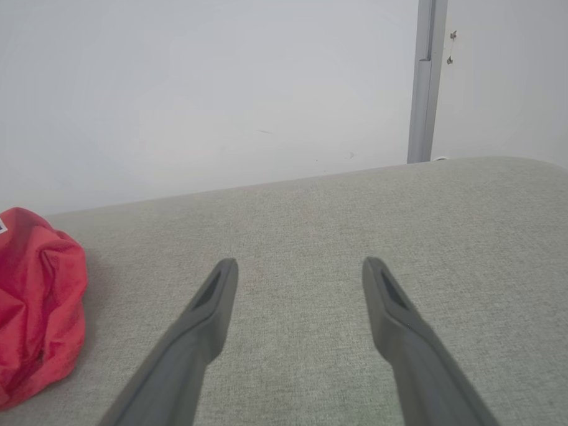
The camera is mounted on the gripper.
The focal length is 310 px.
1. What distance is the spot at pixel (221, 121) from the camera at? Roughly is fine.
0.53 m
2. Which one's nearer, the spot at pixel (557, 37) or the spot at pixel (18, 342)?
The spot at pixel (18, 342)
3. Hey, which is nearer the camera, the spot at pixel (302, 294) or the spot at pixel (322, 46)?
The spot at pixel (302, 294)
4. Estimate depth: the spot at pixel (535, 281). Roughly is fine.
0.21 m
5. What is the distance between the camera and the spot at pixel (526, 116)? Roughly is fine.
0.60 m
